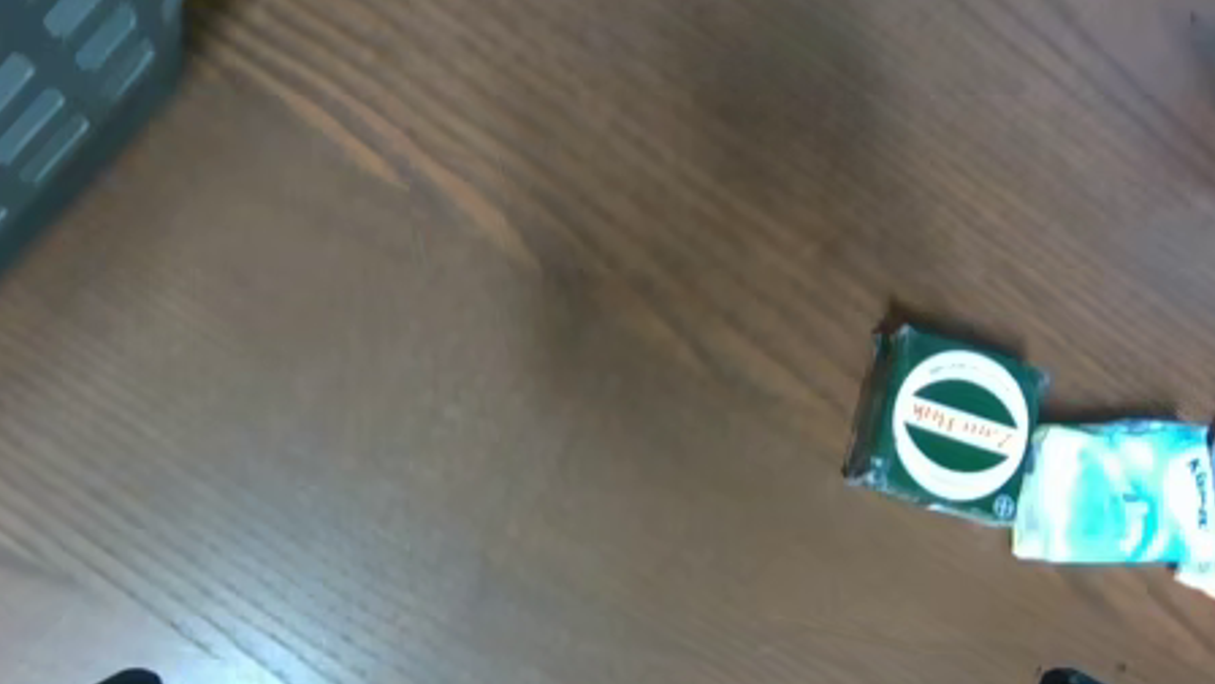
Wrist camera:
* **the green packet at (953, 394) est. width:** 0.06 m.
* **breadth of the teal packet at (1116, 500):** 0.05 m.
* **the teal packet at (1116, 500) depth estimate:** 0.33 m.
